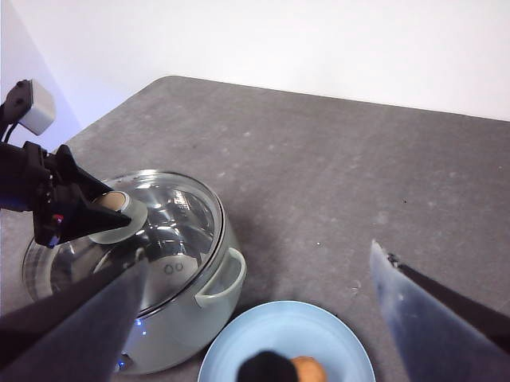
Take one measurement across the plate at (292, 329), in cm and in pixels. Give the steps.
Physical size ≈ 17.5 cm
Edge pixels: (214, 341), (358, 341)
Size in the image = 358 − 214 = 144 px
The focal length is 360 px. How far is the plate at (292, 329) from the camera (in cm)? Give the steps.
Depth = focal length × physical size ÷ size in the image = 360 × 17.5 ÷ 144 = 43.8 cm
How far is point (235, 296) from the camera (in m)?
0.45
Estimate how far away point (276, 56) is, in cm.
88.5
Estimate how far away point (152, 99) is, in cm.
100.1
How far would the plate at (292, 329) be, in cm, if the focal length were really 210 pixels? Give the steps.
Depth = focal length × physical size ÷ size in the image = 210 × 17.5 ÷ 144 = 25.5 cm
